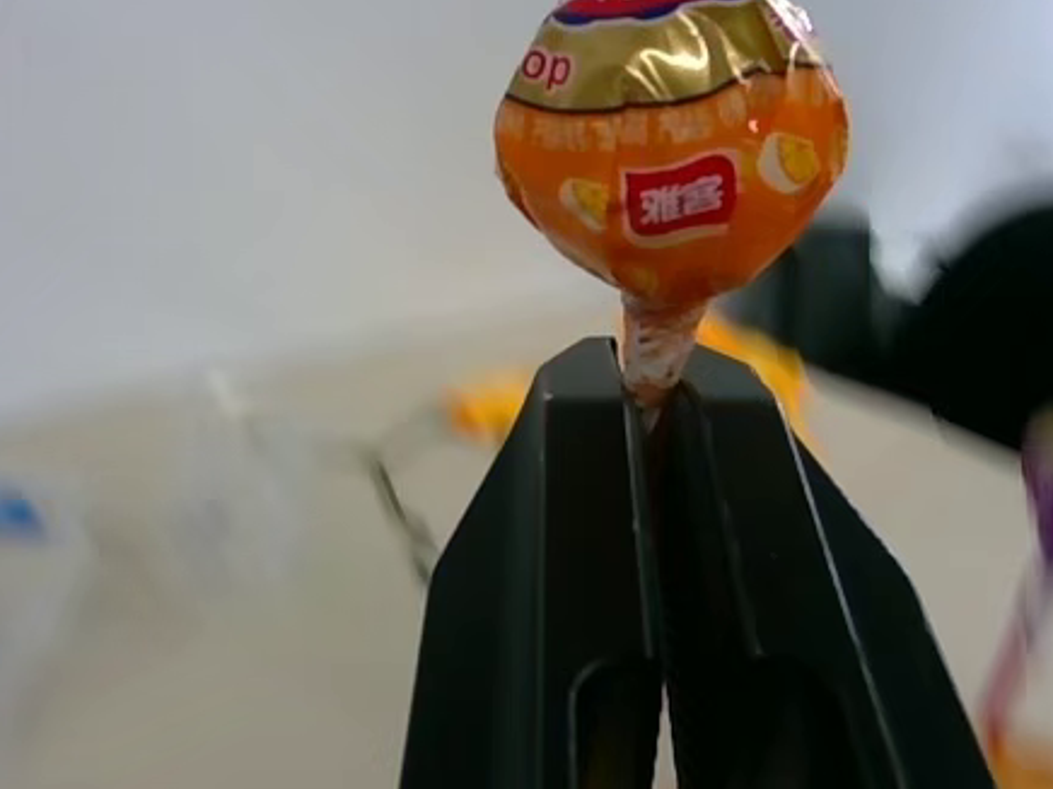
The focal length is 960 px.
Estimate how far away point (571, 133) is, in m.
0.079
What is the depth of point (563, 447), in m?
0.076
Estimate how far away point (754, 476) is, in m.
0.073
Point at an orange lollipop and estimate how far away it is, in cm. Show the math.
Pixel: (672, 114)
Edges: (529, 48), (778, 252)
Span in the image = √((778 - 529)² + (252 - 48)²) = 322 px
Actual span ≈ 2.8 cm
Depth = focal length × actual span / span in the image = 960 × 2.8 / 322 = 8.3 cm
